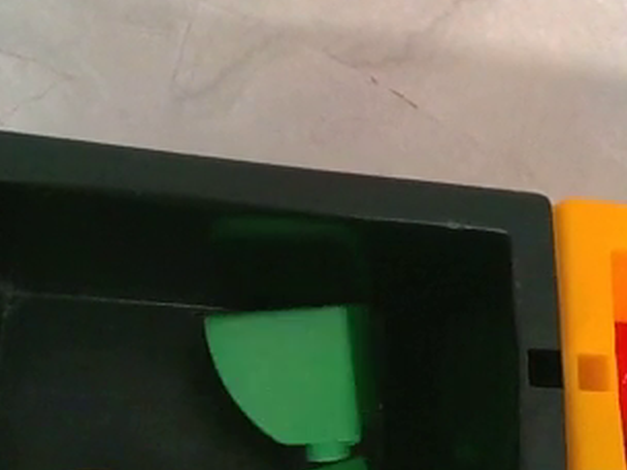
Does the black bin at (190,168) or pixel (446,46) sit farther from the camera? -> Probably pixel (446,46).
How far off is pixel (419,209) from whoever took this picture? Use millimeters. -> Close to 152 millimeters.
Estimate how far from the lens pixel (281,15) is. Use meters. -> Around 0.248 meters.
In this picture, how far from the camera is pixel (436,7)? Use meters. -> Roughly 0.263 meters from the viewpoint.
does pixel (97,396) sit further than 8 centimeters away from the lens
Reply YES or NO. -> YES.
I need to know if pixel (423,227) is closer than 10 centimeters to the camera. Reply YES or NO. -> NO.
